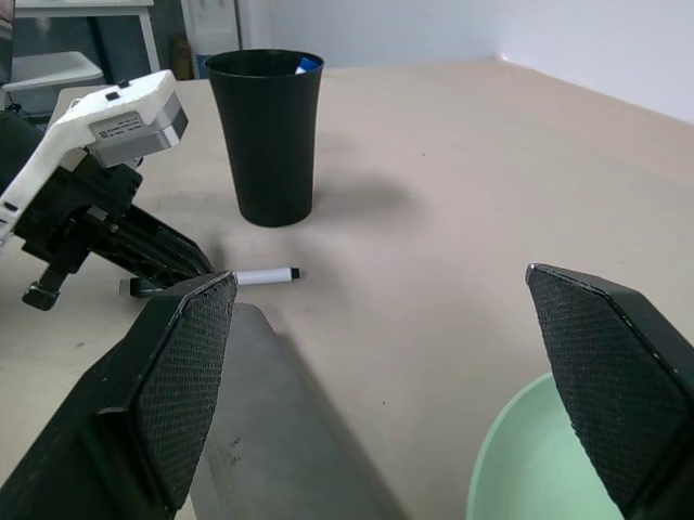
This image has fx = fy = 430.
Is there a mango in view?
No.
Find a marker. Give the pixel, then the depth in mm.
261,276, 277 millimetres
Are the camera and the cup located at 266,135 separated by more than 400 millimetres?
No.
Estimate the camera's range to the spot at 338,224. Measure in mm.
340 millimetres.
